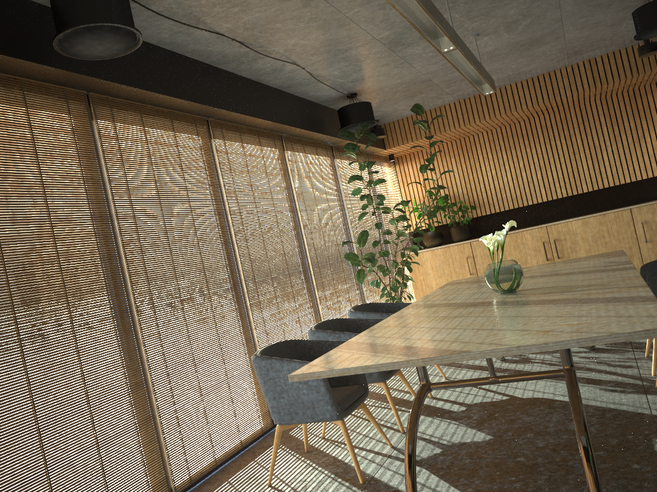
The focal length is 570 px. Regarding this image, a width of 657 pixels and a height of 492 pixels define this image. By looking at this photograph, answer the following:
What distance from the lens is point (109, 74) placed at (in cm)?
411

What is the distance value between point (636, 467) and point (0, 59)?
4.33m

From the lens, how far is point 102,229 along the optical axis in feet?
13.4

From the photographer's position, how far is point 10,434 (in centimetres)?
317

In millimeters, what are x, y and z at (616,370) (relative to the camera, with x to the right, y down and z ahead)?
(2494, 1084, 4950)

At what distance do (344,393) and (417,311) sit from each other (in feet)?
2.92

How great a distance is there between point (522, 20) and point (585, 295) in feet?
12.1

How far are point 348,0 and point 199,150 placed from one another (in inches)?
74.2

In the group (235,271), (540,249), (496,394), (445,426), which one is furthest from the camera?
(540,249)

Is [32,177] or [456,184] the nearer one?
[32,177]

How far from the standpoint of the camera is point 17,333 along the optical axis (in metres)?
3.33

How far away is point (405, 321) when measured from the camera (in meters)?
4.12

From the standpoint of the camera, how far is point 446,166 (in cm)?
1035

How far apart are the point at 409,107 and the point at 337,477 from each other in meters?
6.28

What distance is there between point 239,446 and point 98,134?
9.23 feet

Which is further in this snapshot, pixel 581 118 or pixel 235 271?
pixel 581 118

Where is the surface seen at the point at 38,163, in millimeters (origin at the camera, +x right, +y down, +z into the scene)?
(-1878, -534, 3700)

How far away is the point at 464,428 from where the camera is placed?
4.35m

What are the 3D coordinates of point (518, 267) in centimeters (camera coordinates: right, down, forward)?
(145, 17, 436)

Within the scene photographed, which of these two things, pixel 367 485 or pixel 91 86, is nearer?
pixel 367 485

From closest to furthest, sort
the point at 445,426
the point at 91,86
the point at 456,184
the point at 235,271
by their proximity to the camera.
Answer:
the point at 91,86 < the point at 445,426 < the point at 235,271 < the point at 456,184

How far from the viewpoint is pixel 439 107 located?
30.3ft

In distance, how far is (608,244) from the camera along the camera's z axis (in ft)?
28.9
